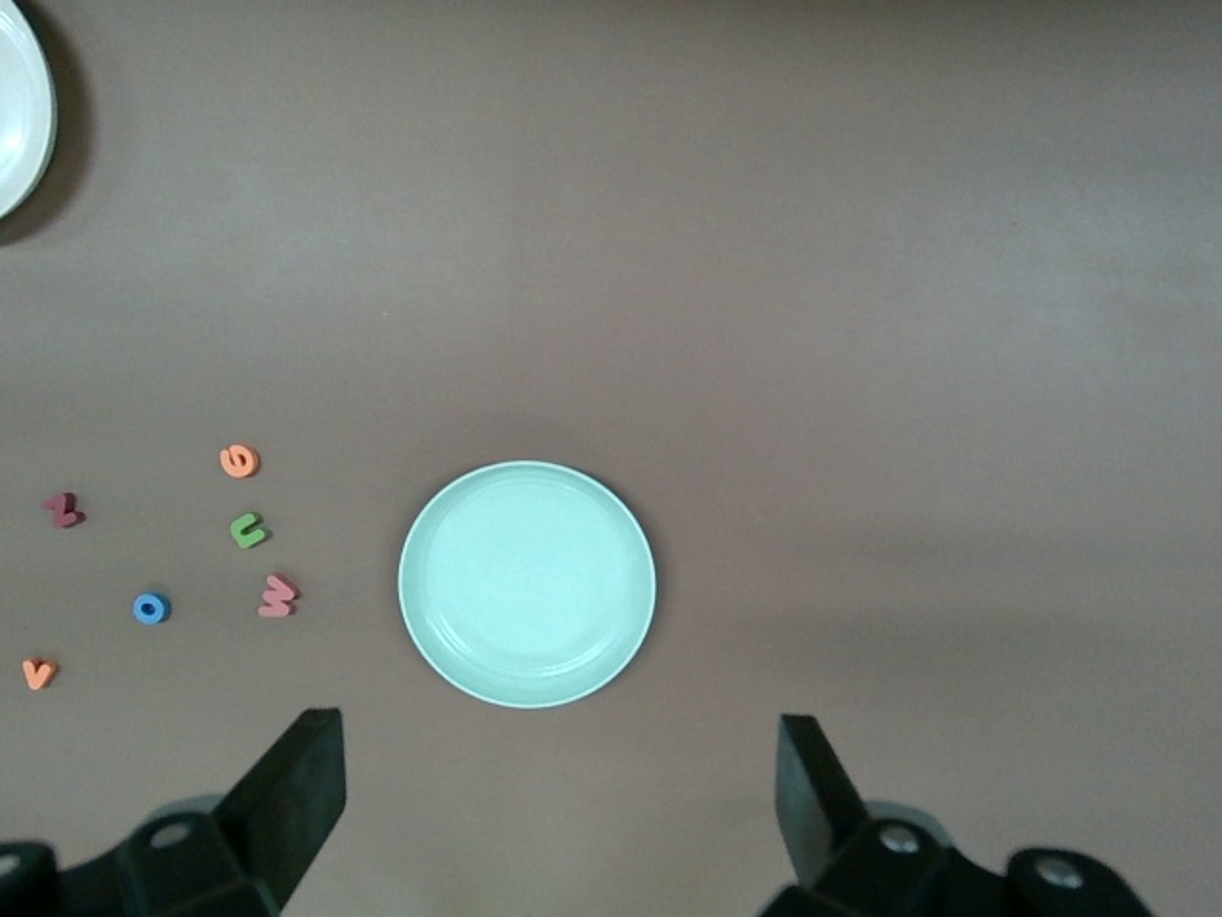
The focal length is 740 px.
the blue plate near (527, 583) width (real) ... 19.9 cm
